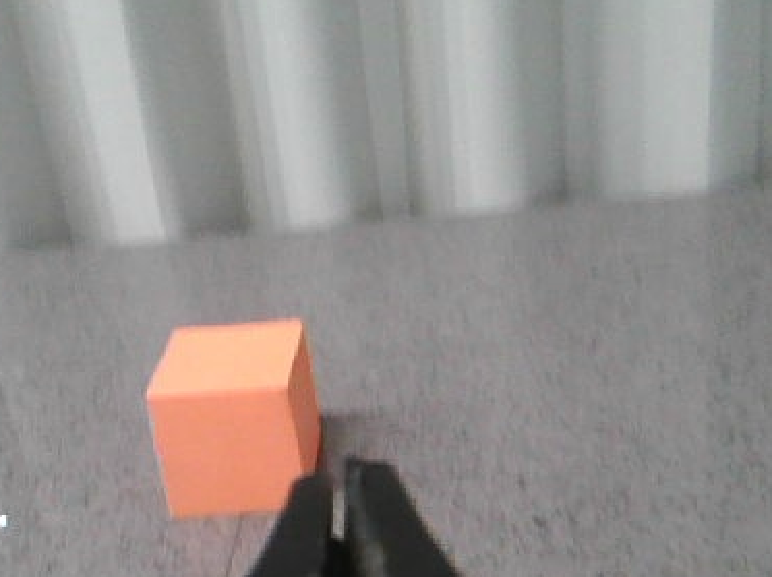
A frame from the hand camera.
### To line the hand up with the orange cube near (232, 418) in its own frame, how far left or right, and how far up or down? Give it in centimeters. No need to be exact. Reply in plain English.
Shift 4 cm left and 14 cm down.

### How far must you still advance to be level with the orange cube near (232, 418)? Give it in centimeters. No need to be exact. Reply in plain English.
Looks like 27 cm.

